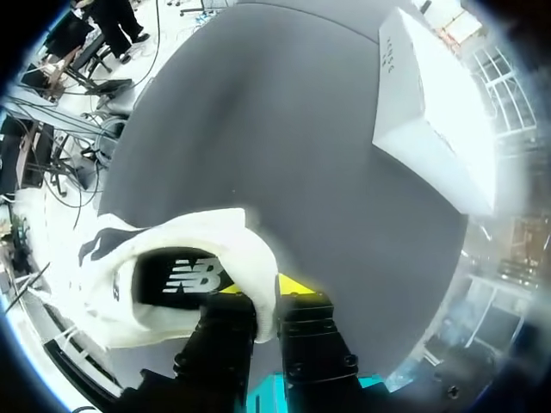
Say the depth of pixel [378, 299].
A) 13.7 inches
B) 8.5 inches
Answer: B
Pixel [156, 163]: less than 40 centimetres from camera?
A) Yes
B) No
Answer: A
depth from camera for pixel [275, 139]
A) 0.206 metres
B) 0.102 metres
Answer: A
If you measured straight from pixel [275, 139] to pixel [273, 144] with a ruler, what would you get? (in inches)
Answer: 0.2 inches
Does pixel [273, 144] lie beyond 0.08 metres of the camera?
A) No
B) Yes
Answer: B
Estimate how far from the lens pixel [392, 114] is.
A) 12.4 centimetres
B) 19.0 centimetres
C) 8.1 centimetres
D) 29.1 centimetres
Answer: B
